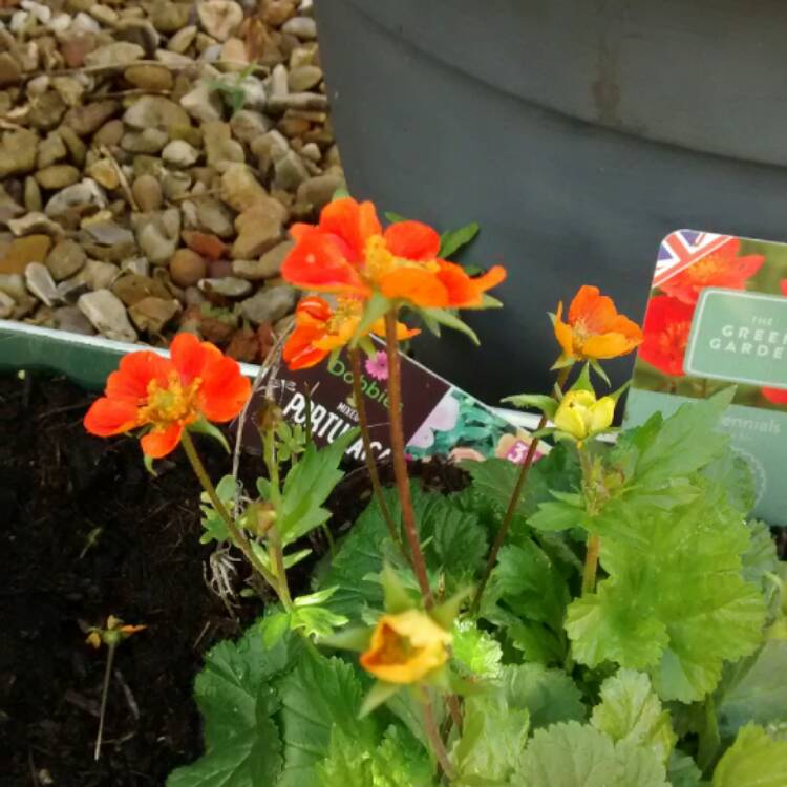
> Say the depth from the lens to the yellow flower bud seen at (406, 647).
I'd say 0.293 meters.
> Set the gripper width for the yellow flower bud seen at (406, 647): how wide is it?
That'd be about 0.016 meters.
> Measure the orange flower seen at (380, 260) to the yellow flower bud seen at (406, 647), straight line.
Somewhere around 0.068 meters.
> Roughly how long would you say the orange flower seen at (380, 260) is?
Probably 0.038 meters.
